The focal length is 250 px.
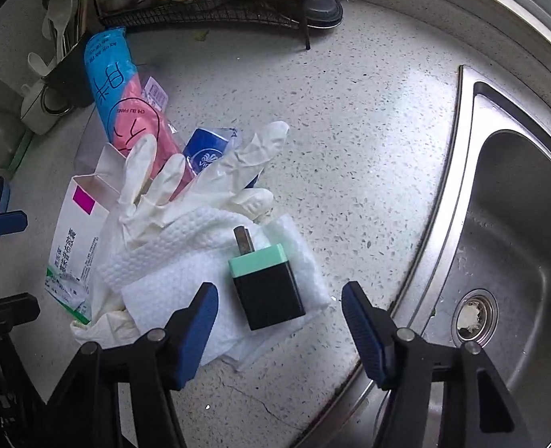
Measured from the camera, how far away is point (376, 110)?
16.7 cm

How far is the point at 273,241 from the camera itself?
14.6 centimetres

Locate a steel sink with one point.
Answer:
[519, 250]

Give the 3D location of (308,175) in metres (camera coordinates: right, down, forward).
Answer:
(0.023, -0.033, 0.164)

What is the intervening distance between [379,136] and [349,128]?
24mm

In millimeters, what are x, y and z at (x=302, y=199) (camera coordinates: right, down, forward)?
(18, -16, 161)

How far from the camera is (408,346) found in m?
0.064

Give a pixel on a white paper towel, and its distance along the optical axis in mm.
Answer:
[182,282], 121 mm

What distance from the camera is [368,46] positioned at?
0.603ft

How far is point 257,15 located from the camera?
17.6 centimetres

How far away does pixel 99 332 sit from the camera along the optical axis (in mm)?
106

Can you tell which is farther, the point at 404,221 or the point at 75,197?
the point at 404,221

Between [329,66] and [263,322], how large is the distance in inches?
8.26

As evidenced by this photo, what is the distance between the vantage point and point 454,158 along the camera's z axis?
14.7 centimetres

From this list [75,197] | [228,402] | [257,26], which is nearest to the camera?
[75,197]

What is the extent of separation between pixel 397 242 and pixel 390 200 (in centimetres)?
2.9

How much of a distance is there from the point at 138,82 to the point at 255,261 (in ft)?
0.457

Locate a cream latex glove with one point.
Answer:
(198, 190)

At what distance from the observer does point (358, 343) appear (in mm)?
90

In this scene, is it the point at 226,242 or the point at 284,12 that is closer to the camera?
the point at 226,242
